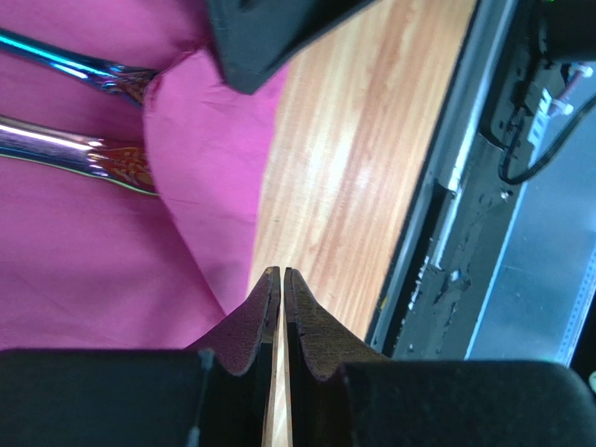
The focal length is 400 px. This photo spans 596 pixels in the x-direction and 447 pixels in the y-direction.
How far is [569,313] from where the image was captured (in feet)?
1.973

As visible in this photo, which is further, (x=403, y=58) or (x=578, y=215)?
(x=578, y=215)

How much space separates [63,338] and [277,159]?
11.0cm

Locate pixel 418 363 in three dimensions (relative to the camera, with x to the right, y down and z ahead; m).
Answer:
(0.010, 0.011, 0.033)

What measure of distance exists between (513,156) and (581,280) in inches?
15.84

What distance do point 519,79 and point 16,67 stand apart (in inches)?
12.61

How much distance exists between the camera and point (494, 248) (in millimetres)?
355

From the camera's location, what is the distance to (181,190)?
146 mm

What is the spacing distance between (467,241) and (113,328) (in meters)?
0.271

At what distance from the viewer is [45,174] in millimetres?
119

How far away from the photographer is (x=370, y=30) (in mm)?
204

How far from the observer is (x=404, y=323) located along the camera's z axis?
29.2 centimetres

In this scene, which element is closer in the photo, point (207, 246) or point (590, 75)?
point (207, 246)

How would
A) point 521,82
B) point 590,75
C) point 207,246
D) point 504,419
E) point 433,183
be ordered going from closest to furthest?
point 504,419, point 207,246, point 433,183, point 521,82, point 590,75

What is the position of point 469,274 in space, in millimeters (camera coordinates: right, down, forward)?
(140, 42, 336)

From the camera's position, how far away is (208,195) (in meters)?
0.155

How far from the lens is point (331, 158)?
0.206 metres

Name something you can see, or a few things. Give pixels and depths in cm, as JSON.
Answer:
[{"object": "blue handle", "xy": [20, 46], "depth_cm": 10.8}, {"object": "purple-gold handle", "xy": [2, 135], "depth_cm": 10.9}]
